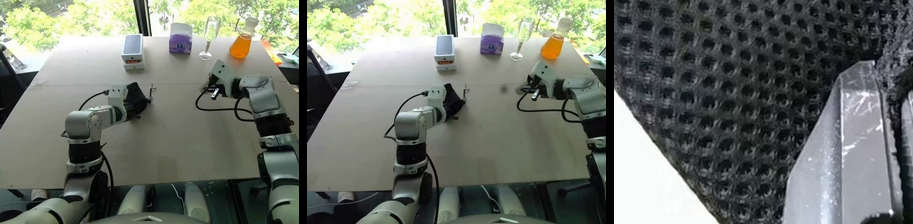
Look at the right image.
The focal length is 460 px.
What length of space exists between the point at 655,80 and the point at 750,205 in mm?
31

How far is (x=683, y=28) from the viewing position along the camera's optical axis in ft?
0.318

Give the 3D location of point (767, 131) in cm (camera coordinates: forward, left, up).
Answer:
(9.7, -0.1, -0.4)

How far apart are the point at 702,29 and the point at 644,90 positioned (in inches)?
0.68

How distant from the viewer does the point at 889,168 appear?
0.204ft

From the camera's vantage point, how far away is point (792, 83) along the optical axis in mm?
99

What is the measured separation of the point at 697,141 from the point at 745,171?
11 mm

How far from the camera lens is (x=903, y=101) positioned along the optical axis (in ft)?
0.238

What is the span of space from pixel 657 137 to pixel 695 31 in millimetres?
23

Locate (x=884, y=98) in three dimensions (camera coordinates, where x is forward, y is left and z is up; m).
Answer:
(0.072, -0.020, 0.002)

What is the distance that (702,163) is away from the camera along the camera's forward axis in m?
0.094

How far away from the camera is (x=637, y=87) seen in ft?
0.315

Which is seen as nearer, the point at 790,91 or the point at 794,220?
the point at 794,220

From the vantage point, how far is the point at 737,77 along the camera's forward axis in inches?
3.82

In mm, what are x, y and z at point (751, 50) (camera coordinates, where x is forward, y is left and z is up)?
(99, 2, 14)

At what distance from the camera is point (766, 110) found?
98 mm

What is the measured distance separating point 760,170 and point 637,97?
2.9 centimetres

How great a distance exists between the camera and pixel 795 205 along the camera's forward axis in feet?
0.207

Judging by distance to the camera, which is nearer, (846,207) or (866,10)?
(846,207)
